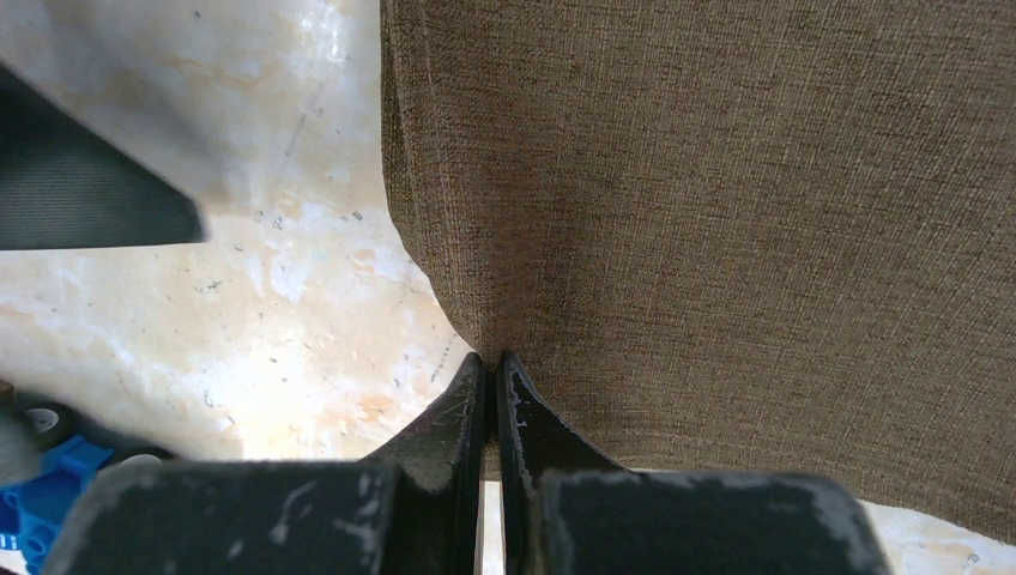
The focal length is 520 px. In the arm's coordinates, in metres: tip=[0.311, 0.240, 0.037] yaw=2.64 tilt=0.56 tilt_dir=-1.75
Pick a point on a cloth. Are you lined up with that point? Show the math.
Cloth: at (700, 180)
Spot straight below the gripper: (506, 337)
Error right in the image ≈ 0.052 m
Error up in the image ≈ 0.051 m
Image right, in the arm's axes = (cos(yaw), sin(yaw)) = (cos(2.64), sin(2.64)) = (-0.877, 0.481)
Image up, in the arm's axes = (-sin(yaw), cos(yaw)) = (-0.481, -0.877)
Move = error right × image right + error up × image up = 0.052 × (-0.877, 0.481) + 0.051 × (-0.481, -0.877) = (-0.070, -0.020) m
New position = tip + move = (0.311, 0.240) + (-0.070, -0.020) = (0.241, 0.220) m
Length of the move = √((-0.070)² + (-0.020)²) = 0.073 m
Lined up (within 0.02 m)? 0.073 ≥ 0.02, so no
